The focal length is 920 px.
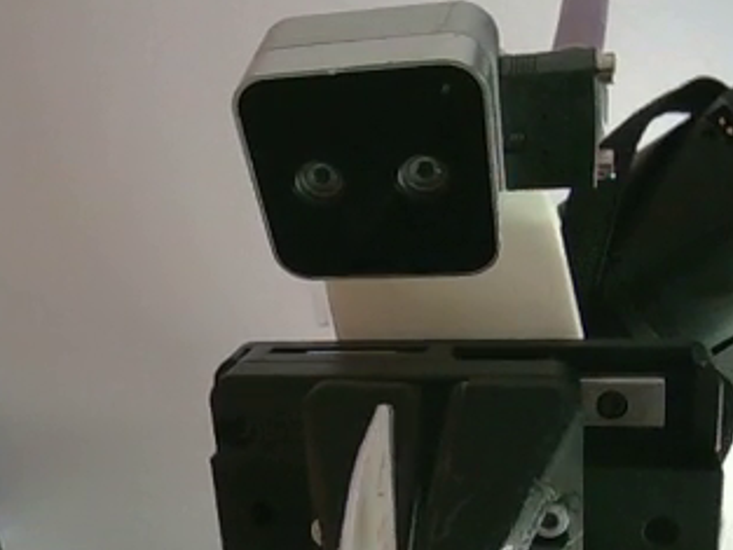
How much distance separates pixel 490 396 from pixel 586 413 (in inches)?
1.16

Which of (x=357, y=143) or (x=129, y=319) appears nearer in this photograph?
(x=357, y=143)

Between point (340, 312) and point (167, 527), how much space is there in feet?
2.034

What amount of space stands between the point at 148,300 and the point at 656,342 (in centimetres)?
57.9

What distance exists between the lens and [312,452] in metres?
0.156

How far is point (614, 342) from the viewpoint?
0.596 feet

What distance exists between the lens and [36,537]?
0.747 metres

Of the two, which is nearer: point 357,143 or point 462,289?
point 357,143

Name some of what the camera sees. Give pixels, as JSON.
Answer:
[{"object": "card", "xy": [368, 523]}]

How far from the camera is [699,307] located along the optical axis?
0.236 meters

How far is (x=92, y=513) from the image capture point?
0.746 metres

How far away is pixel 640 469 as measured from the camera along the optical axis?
177 millimetres

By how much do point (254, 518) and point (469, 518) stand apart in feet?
0.213

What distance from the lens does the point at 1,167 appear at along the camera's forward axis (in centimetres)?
68.3

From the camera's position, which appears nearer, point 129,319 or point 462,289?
point 462,289

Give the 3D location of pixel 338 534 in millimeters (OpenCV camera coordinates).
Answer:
(-4, 42, 143)

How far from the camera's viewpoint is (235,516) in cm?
18.7

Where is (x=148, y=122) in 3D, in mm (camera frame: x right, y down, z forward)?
(-161, -111, 687)
